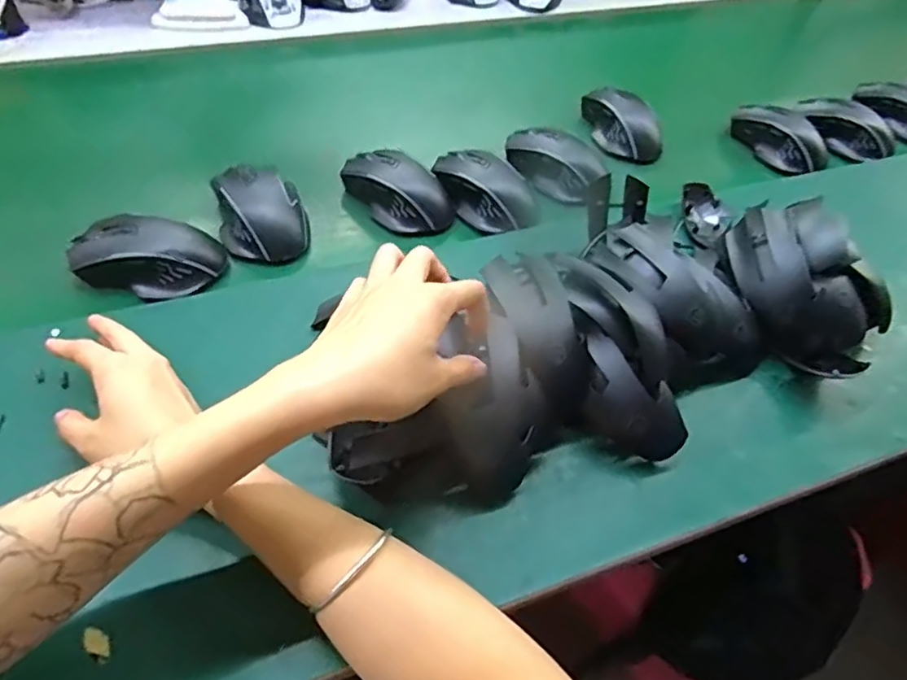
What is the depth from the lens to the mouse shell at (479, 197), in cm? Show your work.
Opposite edges: (464, 150), (511, 231)
Real size across the view ≈ 9.1 cm
Size in pixels = sqrt((511 - 464)^2 + (231 - 150)^2) = 94 px
Focal length ≈ 620 px
Distance from the camera = focal length * real size / size in pixels = 620 * 9.1 / 94 = 60.0 cm
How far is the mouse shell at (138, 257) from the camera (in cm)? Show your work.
Opposite edges: (72, 239), (221, 277)
Real size across the view ≈ 12.4 cm
Size in pixels = sqrt((221 - 72)^2 + (277 - 239)^2) = 154 px
Distance from the camera = focal length * real size / size in pixels = 620 * 12.4 / 154 = 49.9 cm
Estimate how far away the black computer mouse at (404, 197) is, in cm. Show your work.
Opposite edges: (357, 153), (438, 233)
Real size across the view ≈ 10.7 cm
Size in pixels = sqrt((438 - 357)^2 + (233 - 153)^2) = 114 px
Distance from the camera = focal length * real size / size in pixels = 620 * 10.7 / 114 = 58.2 cm
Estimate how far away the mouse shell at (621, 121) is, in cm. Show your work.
Opposite edges: (582, 118), (657, 118)
Real size across the view ≈ 8.3 cm
Size in pixels = 657 - 582 = 75 px
Distance from the camera = focal length * real size / size in pixels = 620 * 8.3 / 75 = 68.6 cm
